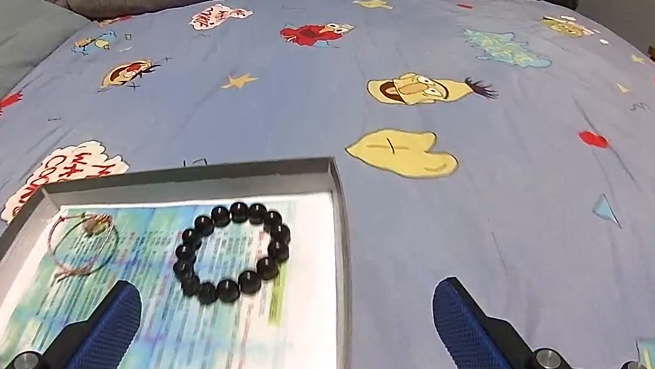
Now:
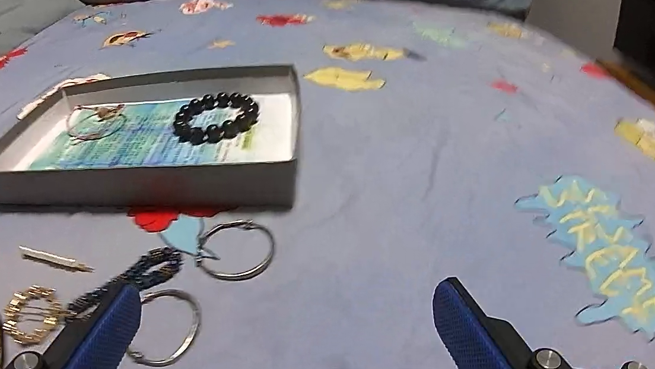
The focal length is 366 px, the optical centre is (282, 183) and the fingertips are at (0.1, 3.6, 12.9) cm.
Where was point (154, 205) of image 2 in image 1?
out of view
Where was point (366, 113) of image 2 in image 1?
[437, 236]
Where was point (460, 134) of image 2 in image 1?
[558, 265]
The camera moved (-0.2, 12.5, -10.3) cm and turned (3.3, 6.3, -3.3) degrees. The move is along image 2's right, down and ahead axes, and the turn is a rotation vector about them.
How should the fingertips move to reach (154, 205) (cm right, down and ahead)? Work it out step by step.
Match in image 1: out of view, so can't triangulate
Estimated depth ≈ 24.8 cm
Right of the camera ≈ -9.1 cm
Down from the camera ≈ 1.6 cm
From the fingertips = (right, down, depth) - fingertips = (-9.1, 1.6, 24.8) - (0.1, 3.6, 12.9) = (-9.2, -2.0, 11.9) cm
Is that point where the fingertips would close? no
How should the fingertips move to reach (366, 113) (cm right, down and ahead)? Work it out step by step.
Match in image 1: (437, 236)
Lens distortion: small
With the camera's turn undone = (437, 236) rotated by (-3.3, -6.3, 3.3) degrees = (389, 263)
Parallax in y = 263 - 113 = 150 px
Pixels from centre = 263 - 183 = 80 px
Depth = (focal length · move down - pixels from centre · move ahead) / parallax = (366 · 12.5 - 80 · (-10.3)) / 150 = (4575 - (-824)) / 150 = 5399 / 150 = 36.0 cm
Right of the camera ≈ 8.5 cm
Down from the camera ≈ -7.2 cm
From the fingertips = (right, down, depth) - fingertips = (8.5, -7.2, 36.0) - (0.1, 3.6, 12.9) = (8.4, -10.8, 23.1) cm
Is that point where the fingertips would close? no
